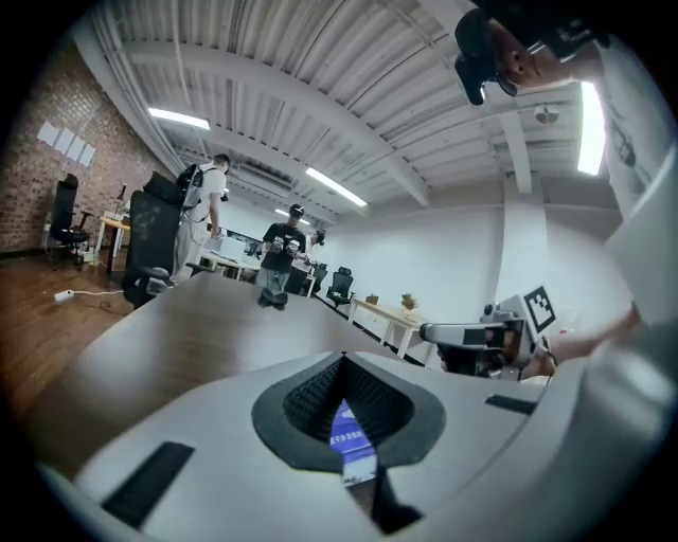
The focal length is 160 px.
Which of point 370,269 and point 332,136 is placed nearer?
point 332,136

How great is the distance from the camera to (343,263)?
168.93 inches

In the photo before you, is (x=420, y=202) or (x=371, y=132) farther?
(x=420, y=202)

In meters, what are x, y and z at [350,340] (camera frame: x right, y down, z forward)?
(0.038, 0.264, 0.581)

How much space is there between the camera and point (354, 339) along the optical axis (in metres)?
0.600

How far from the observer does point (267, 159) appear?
2563 mm

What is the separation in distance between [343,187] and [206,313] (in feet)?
8.529

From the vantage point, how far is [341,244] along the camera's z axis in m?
4.546

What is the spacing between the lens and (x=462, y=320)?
1.818m

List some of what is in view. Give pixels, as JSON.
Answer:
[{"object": "pack", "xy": [346, 432]}]

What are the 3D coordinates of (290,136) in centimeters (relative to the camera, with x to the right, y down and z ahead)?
(-83.3, -229.1, 215.7)

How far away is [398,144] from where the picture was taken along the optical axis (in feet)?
5.946

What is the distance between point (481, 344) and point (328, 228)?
548.0 cm

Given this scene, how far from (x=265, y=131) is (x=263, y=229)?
3292 mm

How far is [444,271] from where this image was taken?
2.178m

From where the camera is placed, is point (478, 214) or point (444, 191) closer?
point (478, 214)

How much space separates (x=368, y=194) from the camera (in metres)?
3.424

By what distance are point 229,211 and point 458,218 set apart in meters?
5.964
